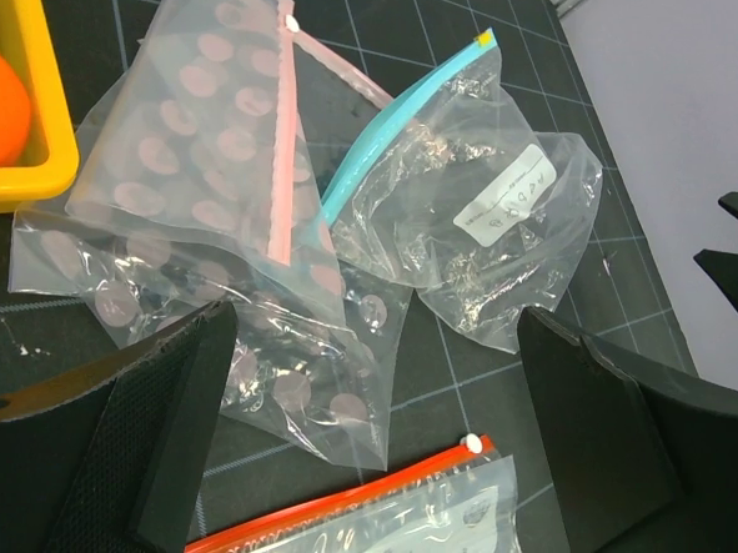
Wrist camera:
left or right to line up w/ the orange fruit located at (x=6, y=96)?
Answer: left
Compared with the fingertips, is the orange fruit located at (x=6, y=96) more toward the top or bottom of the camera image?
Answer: top
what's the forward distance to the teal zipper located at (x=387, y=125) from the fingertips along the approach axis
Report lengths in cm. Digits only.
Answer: 23.3
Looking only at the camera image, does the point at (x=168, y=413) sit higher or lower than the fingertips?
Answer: lower
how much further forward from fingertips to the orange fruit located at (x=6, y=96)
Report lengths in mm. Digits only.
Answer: 113
